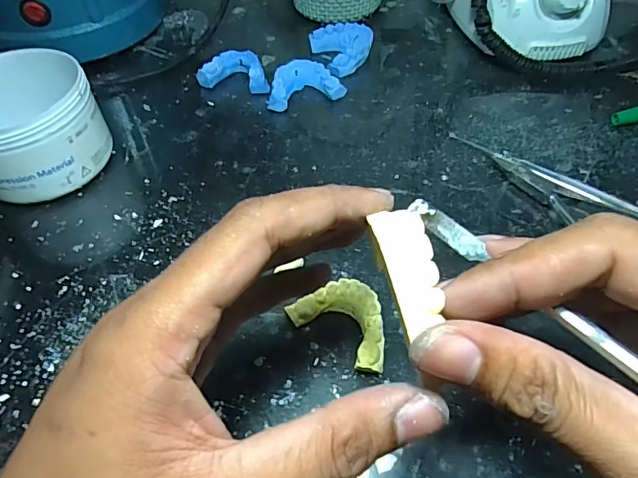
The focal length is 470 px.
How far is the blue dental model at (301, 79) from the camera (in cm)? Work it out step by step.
Endpoints: (267, 106), (346, 89)
Physical span ≈ 6.5 cm
Span in pixels = sqrt((346 - 267)^2 + (106 - 89)^2) = 81 px
Depth = focal length * physical span / span in pixels = 470 * 6.5 / 81 = 37.7 cm
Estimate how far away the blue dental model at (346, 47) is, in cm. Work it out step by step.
Endpoints: (309, 39), (373, 39)
Physical span ≈ 5.6 cm
Span in pixels = 373 - 309 = 64 px
Depth = focal length * physical span / span in pixels = 470 * 5.6 / 64 = 41.1 cm
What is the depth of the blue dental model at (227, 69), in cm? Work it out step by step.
Endpoints: (195, 76), (269, 85)
Physical span ≈ 6.2 cm
Span in pixels = sqrt((269 - 195)^2 + (85 - 76)^2) = 75 px
Depth = focal length * physical span / span in pixels = 470 * 6.2 / 75 = 38.9 cm
